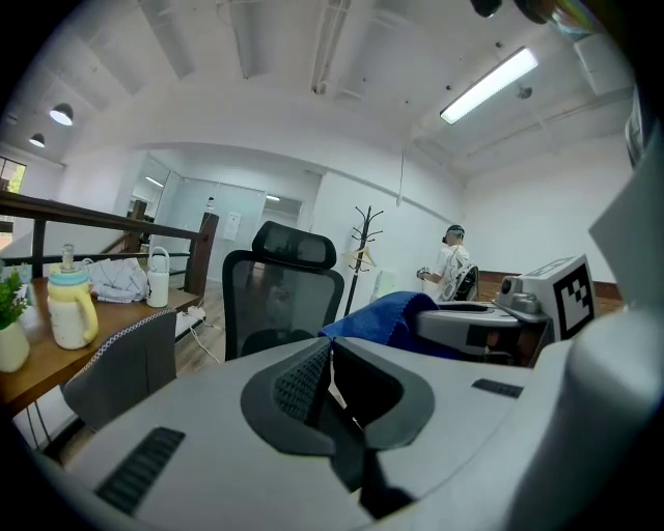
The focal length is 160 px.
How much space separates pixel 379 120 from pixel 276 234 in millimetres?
2502

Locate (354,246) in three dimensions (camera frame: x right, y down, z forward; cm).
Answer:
(29.6, -20.3, 188.3)

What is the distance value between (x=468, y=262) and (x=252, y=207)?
4034 mm

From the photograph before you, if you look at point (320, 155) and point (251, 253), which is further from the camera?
point (320, 155)

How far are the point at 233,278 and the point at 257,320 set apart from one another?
188mm

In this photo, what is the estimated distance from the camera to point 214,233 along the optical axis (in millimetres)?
1636

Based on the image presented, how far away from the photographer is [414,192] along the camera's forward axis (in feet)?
6.542

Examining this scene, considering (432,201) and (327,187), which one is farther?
(432,201)

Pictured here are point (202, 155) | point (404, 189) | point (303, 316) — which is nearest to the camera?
point (303, 316)

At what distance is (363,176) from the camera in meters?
1.830

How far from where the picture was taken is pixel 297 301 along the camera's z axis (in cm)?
65.4

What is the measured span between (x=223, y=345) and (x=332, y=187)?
214.8 centimetres

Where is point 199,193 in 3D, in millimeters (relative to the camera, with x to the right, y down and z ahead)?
(-3213, -1721, 3026)

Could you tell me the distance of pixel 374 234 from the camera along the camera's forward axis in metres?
1.927

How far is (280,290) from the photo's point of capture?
626 mm

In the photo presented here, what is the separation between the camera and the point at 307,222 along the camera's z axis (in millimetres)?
3634

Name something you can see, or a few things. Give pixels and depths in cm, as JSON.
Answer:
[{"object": "person", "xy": [451, 272], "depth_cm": 127.4}, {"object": "chair", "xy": [281, 302], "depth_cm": 62.1}]

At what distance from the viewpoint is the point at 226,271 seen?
0.510 meters
